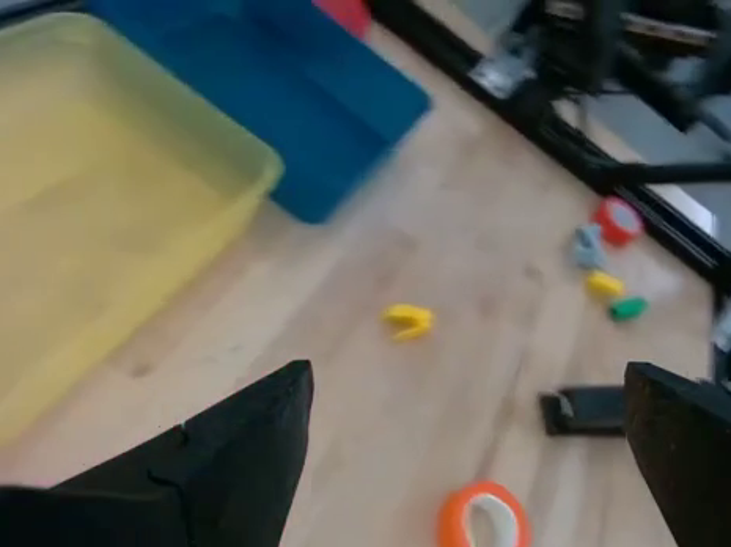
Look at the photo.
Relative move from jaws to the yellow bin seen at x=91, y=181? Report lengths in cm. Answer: It needs 24.9 cm to the left, 0.2 cm up and 27.9 cm forward.
